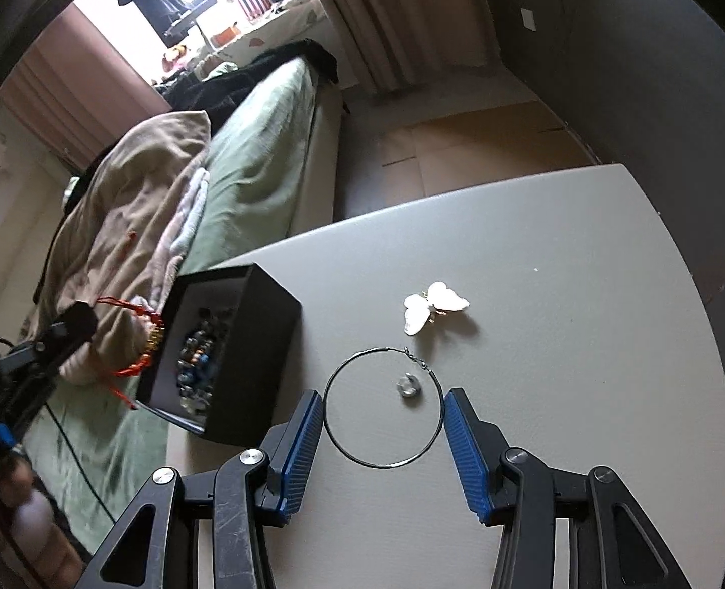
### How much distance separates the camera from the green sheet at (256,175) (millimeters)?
506 mm

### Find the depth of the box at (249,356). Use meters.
0.184 m

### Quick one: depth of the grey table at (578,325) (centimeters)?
14.4 cm

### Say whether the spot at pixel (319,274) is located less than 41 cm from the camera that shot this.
Yes

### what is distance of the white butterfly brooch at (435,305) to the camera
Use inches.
7.3 in

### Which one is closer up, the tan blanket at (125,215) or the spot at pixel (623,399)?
The spot at pixel (623,399)

